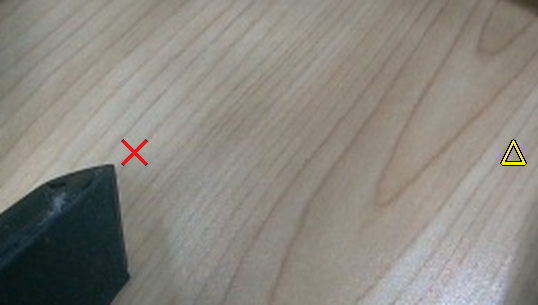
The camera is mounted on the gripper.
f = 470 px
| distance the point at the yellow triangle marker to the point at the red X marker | 3.4 inches |
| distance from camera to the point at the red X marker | 4.3 inches |
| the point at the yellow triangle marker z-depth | 4.1 inches |
